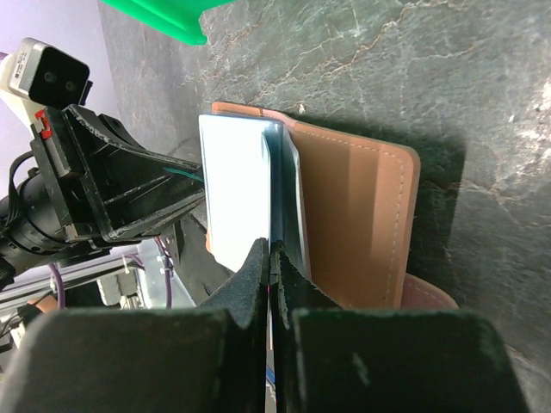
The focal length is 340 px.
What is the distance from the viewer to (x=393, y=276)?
0.108 metres

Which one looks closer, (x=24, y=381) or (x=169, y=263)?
(x=24, y=381)

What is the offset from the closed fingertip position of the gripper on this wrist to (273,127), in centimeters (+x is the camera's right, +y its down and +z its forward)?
(0.2, -5.4, 0.3)

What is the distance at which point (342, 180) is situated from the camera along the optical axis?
0.121 metres

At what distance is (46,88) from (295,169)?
0.231 metres

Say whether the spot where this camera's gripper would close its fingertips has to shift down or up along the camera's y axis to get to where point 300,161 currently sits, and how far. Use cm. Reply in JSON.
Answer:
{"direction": "up", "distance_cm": 3.7}

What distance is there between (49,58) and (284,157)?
0.220 m

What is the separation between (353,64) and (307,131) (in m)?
0.031

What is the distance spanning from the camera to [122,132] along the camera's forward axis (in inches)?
10.48

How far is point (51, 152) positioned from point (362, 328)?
25.6 centimetres

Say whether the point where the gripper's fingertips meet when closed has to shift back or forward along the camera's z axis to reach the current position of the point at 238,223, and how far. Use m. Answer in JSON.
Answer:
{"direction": "forward", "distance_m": 0.045}

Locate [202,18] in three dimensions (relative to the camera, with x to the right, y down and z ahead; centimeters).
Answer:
(-4.5, -11.8, 20.9)

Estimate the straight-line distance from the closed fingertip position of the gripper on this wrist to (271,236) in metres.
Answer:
0.006

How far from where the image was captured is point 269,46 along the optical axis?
0.155 m

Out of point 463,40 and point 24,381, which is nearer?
point 24,381

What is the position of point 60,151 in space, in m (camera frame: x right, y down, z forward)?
(-0.142, -0.037, 0.223)

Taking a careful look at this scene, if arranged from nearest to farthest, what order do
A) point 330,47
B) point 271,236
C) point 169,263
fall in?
point 330,47
point 271,236
point 169,263

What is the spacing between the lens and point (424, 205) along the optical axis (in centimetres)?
10.4

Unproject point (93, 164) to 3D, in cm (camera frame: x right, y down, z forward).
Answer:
(-12.5, -3.0, 23.2)

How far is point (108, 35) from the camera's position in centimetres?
50.5

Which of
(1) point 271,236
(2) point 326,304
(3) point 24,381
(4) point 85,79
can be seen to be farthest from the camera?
(4) point 85,79

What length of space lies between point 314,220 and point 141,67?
0.325m

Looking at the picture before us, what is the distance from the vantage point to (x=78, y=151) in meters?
0.231

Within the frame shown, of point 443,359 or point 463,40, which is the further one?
point 463,40

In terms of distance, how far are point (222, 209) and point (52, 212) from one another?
131mm

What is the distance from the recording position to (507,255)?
0.283ft

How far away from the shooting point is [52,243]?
0.832ft
